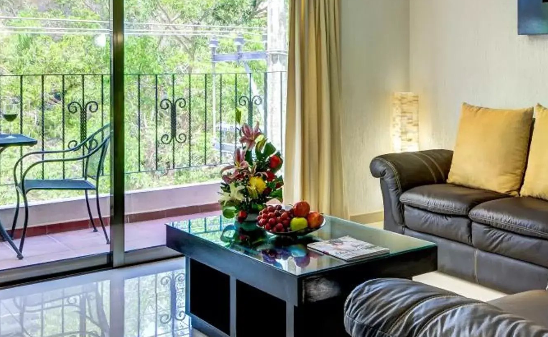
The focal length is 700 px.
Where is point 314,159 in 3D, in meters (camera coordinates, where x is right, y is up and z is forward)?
(0.29, 0.07, 4.97)

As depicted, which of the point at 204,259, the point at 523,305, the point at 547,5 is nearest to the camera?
the point at 523,305

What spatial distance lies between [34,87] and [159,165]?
95cm

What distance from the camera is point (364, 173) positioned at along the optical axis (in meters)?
5.45

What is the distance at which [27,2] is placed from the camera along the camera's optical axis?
176 inches

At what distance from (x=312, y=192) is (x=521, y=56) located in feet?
5.68

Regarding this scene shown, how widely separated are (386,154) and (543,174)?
4.28 ft

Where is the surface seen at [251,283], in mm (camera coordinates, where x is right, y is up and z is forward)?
(-79, -449, 2880)

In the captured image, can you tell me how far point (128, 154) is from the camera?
4.86 meters

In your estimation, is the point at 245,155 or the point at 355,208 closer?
the point at 245,155

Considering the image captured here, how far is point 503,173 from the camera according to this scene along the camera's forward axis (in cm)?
409

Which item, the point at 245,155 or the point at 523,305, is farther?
the point at 245,155

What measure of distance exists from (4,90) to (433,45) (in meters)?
3.04

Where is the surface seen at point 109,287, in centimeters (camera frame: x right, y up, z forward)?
(-91, -65, 418)

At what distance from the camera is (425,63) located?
5423 mm

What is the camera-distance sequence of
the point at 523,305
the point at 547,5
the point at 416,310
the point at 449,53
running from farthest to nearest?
1. the point at 449,53
2. the point at 547,5
3. the point at 523,305
4. the point at 416,310

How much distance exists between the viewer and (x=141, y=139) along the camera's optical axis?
16.1 ft

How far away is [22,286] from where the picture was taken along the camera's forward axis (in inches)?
167

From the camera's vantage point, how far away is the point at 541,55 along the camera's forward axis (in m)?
4.44

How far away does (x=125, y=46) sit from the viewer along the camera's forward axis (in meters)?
4.52

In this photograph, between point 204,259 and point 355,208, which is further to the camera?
point 355,208

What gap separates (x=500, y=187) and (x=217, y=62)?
2142 mm

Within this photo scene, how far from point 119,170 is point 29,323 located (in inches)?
45.5
